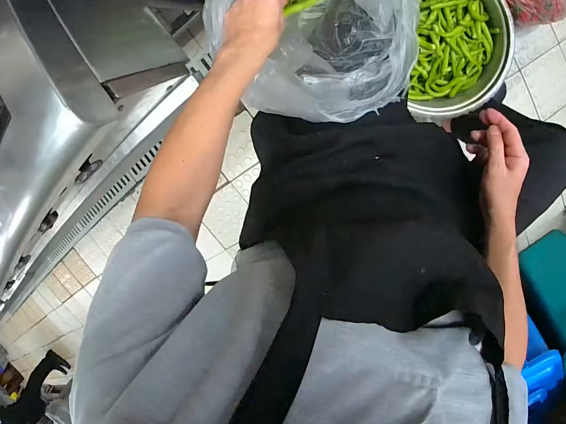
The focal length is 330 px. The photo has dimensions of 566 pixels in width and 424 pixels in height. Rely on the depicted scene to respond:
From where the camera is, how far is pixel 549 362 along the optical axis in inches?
24.70

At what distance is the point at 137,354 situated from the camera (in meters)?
0.193

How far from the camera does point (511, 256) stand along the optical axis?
0.357 meters

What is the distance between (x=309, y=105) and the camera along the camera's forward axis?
1.210 feet

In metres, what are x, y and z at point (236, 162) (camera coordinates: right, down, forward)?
(-0.160, -0.166, 1.109)

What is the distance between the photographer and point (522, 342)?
1.090ft

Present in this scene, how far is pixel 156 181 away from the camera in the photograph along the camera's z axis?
1.102 ft

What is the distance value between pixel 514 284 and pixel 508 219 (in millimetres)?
92

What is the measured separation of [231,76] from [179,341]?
291 millimetres

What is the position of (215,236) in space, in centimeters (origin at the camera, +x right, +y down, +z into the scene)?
(-26.4, 10.0, 126.5)

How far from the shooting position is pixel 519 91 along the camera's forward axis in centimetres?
82.3

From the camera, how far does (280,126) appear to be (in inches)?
17.96

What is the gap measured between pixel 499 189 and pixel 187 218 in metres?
0.384

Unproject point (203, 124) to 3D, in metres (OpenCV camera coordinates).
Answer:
(-0.089, -0.094, 0.345)

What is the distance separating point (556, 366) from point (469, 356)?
80.9cm

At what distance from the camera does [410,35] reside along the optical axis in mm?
331

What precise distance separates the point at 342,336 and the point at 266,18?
0.367 meters
